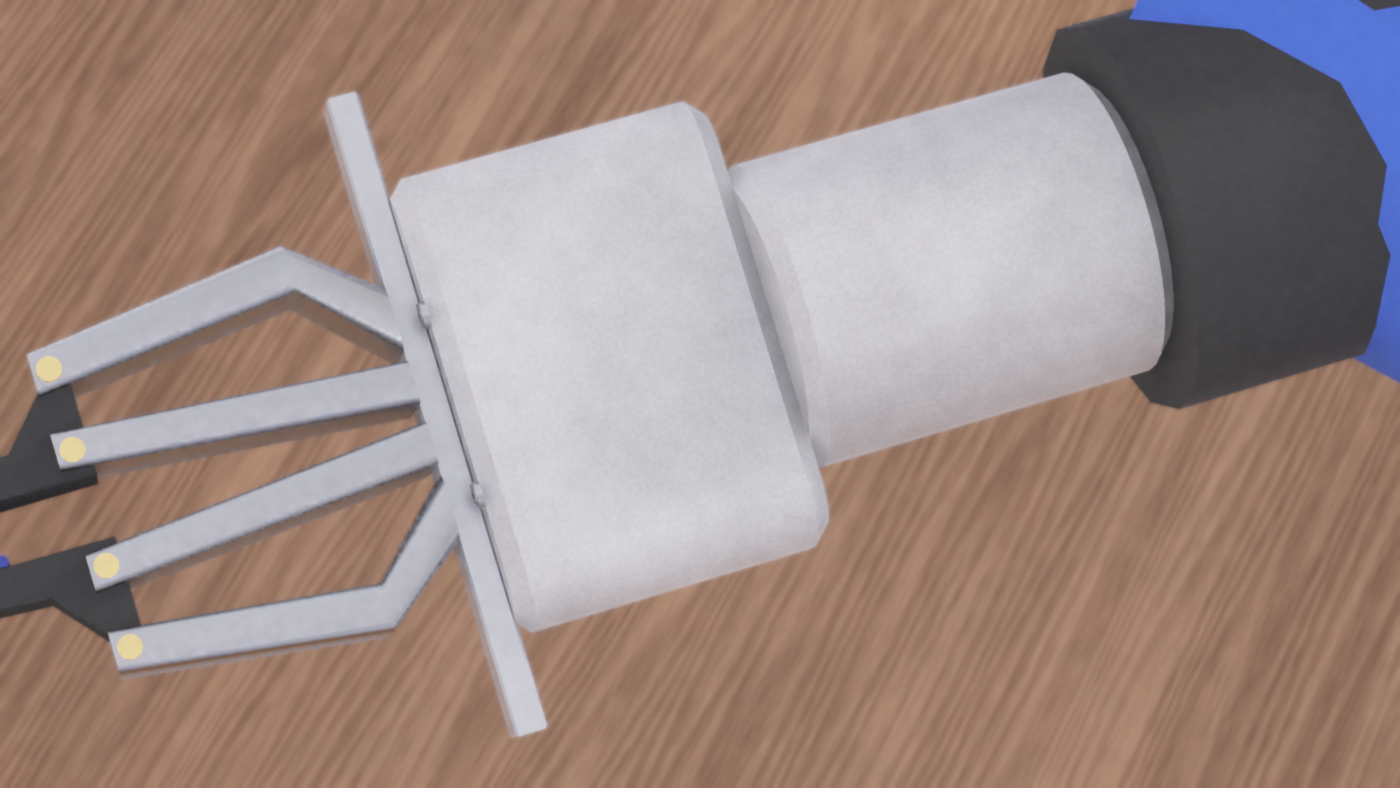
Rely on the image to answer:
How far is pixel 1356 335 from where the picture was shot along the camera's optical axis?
701 millimetres

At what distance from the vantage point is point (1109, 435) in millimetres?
1633

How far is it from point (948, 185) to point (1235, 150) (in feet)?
0.171

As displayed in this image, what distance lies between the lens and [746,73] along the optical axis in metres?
1.746

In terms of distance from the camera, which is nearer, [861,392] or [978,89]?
[861,392]

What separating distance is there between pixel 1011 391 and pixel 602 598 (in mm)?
85

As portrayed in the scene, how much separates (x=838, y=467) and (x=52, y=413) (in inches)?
38.46

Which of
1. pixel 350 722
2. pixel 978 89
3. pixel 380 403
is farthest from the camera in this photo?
pixel 978 89

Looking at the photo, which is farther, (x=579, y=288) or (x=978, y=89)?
(x=978, y=89)

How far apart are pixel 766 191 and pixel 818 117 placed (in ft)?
3.463

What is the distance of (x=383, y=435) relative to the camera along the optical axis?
64.67 inches

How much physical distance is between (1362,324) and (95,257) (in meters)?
1.079

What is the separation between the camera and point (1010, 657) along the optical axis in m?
1.575

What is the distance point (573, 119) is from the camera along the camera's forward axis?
1.734 meters

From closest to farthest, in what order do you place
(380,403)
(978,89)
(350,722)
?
(380,403) → (350,722) → (978,89)

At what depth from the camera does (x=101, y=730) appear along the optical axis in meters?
1.567

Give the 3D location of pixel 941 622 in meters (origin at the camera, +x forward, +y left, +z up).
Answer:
(1.585, -0.102, -0.097)

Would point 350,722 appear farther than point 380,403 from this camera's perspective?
Yes

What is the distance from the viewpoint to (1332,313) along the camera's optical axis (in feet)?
2.271

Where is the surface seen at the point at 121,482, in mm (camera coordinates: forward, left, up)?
(1633, 252, -39)

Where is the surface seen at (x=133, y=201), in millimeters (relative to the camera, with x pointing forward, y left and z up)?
(1715, 259, 88)

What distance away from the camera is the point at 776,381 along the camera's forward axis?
68.3 centimetres

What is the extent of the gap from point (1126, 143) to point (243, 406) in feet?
0.550
